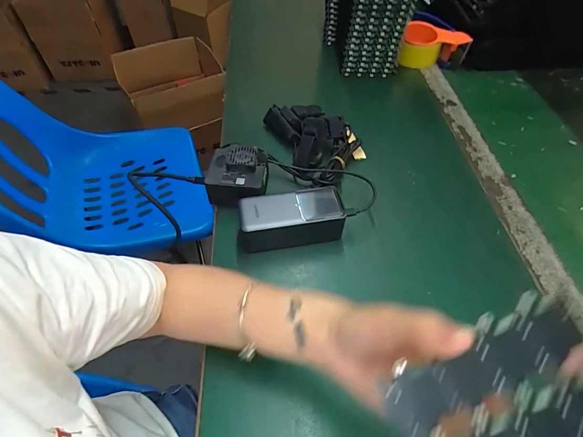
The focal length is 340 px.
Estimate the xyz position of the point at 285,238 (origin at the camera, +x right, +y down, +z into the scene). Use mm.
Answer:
(-7, 24, 425)

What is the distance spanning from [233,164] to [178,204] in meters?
0.493

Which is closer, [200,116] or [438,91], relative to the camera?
[438,91]

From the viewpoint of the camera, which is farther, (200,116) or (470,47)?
(200,116)

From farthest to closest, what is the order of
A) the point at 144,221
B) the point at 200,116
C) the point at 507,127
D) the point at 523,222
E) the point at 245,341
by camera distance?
the point at 200,116 > the point at 144,221 > the point at 507,127 > the point at 523,222 > the point at 245,341

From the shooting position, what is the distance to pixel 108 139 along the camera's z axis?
1.005 metres

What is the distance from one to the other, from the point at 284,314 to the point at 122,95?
7.190 ft

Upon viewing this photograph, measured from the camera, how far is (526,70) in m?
0.733

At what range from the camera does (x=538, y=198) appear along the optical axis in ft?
1.663

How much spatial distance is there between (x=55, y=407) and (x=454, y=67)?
837mm

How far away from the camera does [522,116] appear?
0.634m

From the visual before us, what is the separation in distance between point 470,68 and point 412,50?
0.140 metres

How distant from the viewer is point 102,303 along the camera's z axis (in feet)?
0.886

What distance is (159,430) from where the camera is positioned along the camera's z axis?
437 mm

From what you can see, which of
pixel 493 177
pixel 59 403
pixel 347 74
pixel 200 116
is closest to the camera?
pixel 59 403

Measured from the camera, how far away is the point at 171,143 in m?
1.019

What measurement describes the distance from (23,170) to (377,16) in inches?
34.67

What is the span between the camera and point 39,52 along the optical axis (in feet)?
7.146

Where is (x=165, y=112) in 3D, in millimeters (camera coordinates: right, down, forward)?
(-496, -418, 1356)

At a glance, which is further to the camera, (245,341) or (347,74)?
(347,74)

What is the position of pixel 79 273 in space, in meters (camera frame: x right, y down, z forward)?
(-0.161, 0.042, 0.261)

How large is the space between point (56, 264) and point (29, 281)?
1.23 inches

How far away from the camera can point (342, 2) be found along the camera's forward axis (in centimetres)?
70.2
